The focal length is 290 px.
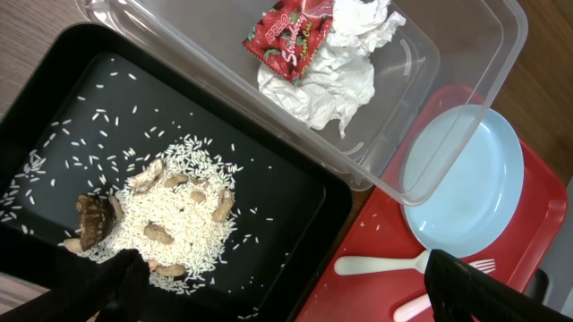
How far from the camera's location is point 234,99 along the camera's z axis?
0.877 ft

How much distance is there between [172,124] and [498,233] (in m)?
0.409

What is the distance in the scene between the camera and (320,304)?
325 millimetres

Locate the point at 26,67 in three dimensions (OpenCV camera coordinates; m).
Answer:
(-0.204, -0.074, 0.225)

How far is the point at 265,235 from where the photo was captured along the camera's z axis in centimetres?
29.7

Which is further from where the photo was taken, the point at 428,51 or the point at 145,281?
the point at 428,51

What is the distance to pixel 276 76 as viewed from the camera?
25.7cm

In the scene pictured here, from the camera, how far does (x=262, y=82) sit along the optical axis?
10.20 inches

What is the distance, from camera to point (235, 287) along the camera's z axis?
0.965ft

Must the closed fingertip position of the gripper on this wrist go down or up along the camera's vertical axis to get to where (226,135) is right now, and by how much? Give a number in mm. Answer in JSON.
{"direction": "up", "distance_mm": 59}

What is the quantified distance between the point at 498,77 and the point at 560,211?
323mm

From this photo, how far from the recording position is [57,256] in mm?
242

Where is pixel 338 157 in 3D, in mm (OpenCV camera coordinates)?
(36, -3, 203)

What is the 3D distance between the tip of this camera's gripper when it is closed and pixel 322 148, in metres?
0.120

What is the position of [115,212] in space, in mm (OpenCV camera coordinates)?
(-148, 43, 249)

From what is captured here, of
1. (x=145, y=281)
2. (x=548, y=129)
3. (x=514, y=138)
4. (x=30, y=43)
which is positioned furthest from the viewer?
(x=548, y=129)

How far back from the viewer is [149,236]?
0.257m

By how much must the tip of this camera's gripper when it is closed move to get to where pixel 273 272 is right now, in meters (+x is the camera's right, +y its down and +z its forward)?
(-0.013, 0.082, 0.209)

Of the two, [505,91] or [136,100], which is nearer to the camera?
[136,100]

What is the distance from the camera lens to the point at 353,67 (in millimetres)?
282

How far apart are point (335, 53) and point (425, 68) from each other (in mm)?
121

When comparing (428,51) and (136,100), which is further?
(428,51)

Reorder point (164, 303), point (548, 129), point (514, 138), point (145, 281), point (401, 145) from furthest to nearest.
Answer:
point (548, 129), point (514, 138), point (401, 145), point (164, 303), point (145, 281)

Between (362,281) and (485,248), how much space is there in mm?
190

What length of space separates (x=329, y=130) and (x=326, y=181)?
0.052m

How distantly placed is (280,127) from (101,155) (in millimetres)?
157

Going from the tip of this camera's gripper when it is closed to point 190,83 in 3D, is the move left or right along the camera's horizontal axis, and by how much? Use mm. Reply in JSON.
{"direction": "left", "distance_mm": 76}
